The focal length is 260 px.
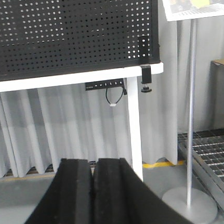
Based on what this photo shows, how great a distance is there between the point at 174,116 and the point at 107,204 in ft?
5.352

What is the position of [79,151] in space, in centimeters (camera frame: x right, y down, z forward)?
(-21.8, 26.0, 170.3)

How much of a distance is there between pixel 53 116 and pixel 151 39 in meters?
0.951

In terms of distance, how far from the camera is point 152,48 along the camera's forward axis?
86.0 cm

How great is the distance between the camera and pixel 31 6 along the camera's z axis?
77.9cm

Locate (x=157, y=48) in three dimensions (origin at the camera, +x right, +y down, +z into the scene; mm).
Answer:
(149, -211, 860)

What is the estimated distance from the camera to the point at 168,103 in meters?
1.647

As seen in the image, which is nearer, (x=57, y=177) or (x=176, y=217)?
(x=176, y=217)

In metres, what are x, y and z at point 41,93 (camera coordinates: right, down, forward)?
(-0.426, -0.110, 1.527)

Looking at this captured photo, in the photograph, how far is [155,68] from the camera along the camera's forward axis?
2.834 feet

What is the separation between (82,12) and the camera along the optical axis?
31.62 inches

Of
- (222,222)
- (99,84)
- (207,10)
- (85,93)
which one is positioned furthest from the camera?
(85,93)

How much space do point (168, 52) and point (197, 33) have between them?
264 mm

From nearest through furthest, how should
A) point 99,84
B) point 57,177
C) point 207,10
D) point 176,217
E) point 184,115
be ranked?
point 176,217 < point 57,177 < point 99,84 < point 207,10 < point 184,115

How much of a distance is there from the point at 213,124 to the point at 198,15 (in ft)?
3.652

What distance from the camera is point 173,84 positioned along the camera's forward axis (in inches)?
62.63

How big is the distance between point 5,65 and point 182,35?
43.86 inches

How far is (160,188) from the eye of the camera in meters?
1.586

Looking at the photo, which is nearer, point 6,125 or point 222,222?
point 222,222

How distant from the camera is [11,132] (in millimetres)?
1592

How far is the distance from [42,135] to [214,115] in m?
1.208

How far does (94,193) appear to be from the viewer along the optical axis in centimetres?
9.1
